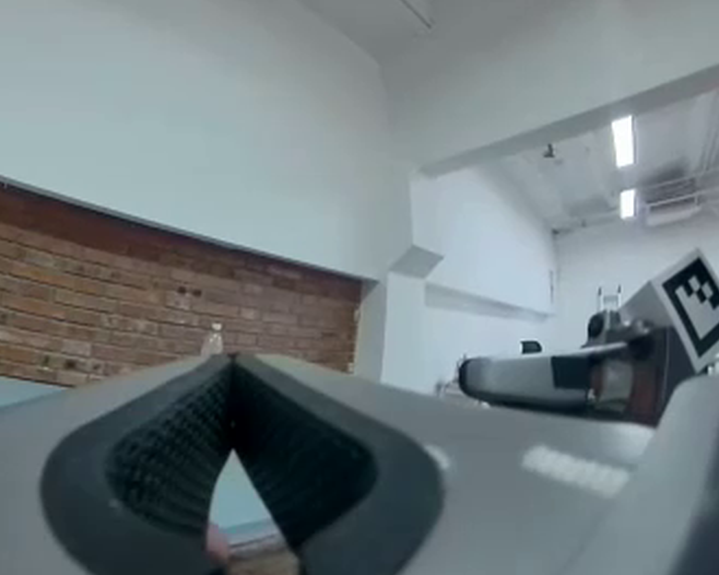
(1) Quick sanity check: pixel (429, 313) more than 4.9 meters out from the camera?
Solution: no
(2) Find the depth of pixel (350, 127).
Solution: 1.80 meters from the camera.
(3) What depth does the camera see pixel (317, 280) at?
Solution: The camera is 1.75 meters from pixel (317, 280).
